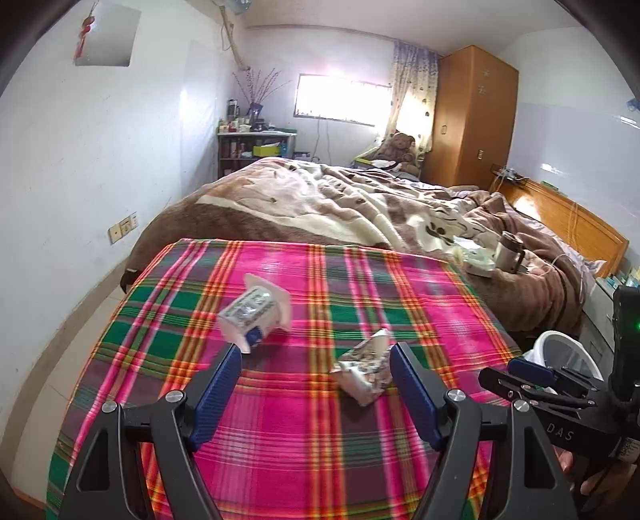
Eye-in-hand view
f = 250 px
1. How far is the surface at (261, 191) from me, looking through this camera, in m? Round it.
0.74
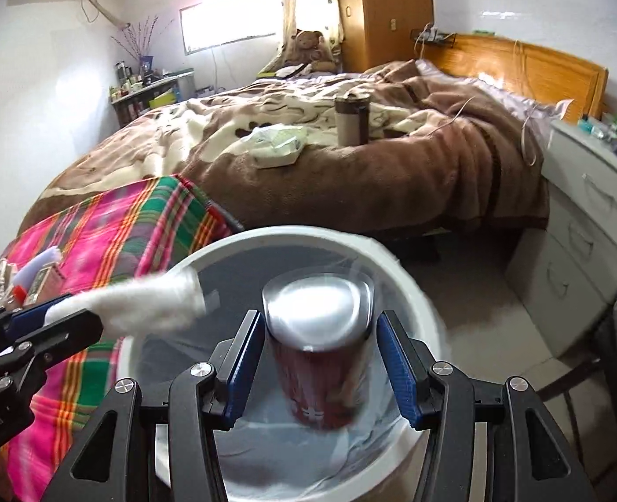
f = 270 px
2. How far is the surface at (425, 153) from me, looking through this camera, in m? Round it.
0.51
